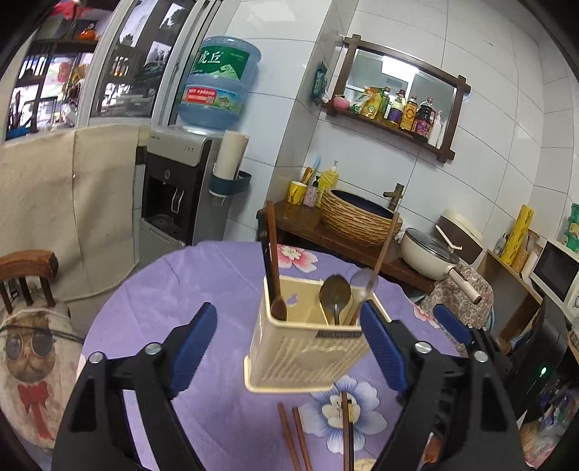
- which of the spot at pixel <276, 153> and the spot at pixel <295, 343> does the camera see from farther away
= spot at pixel <276, 153>
- From this vantage point, how far off is the spot at pixel <441, 190>? Answer in inches. Leave out the unit.
= 39.7
- For this image, determine the depth of the spot at pixel <301, 79>. Answer in inches. Leave out the unit.
= 28.2
- Which is farther out, the spot at pixel <193, 349> or the spot at pixel <202, 144>?
= spot at pixel <202, 144>
- In this picture, how far from the camera is the spot at pixel <246, 362>? Answer in inches. Leave out the unit.
= 11.3
